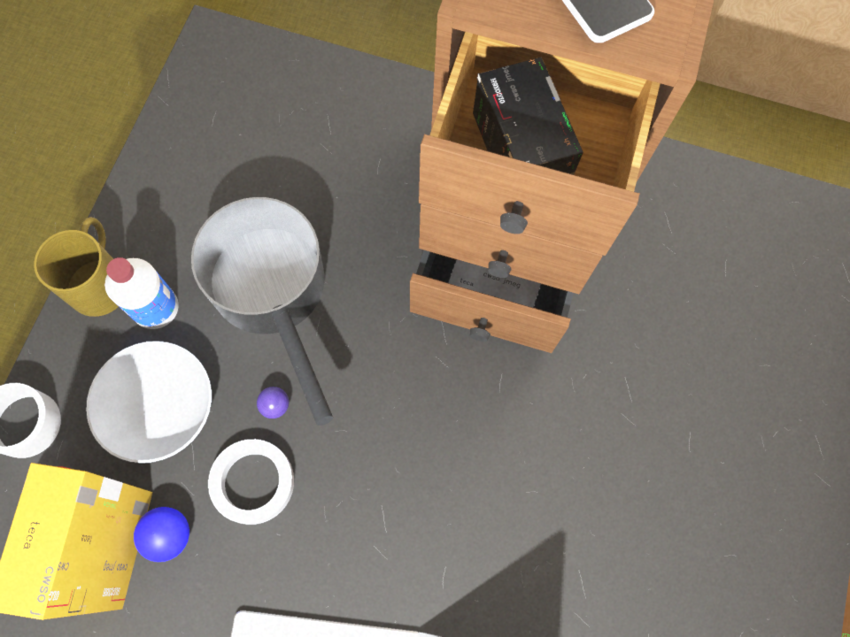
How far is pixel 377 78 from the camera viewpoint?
1.231 metres

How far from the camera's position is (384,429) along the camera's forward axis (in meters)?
1.056

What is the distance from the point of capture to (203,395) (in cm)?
104.2

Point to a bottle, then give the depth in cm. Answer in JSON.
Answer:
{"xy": [141, 292], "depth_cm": 99.2}

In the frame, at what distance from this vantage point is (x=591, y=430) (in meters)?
1.062

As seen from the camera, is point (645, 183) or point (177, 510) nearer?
point (177, 510)

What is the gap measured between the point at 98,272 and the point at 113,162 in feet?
4.001

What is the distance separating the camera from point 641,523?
1.024 m

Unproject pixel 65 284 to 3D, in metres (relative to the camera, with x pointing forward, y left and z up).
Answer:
(1.098, 0.511, 0.048)

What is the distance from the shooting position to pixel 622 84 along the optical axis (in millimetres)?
842

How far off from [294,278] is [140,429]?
296 millimetres

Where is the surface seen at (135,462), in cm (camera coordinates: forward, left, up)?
(103.5, 38.9, -19.3)

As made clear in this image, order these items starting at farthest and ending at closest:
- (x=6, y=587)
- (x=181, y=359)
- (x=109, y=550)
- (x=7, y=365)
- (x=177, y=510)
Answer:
(x=7, y=365), (x=181, y=359), (x=177, y=510), (x=109, y=550), (x=6, y=587)

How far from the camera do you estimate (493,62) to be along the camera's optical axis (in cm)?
87.2

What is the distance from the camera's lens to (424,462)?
1.043m

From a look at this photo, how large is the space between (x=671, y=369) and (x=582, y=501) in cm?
22.9

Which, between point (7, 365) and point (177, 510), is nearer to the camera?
point (177, 510)

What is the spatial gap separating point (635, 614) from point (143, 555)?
2.046 ft

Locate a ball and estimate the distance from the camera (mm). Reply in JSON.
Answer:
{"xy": [161, 534], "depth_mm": 944}
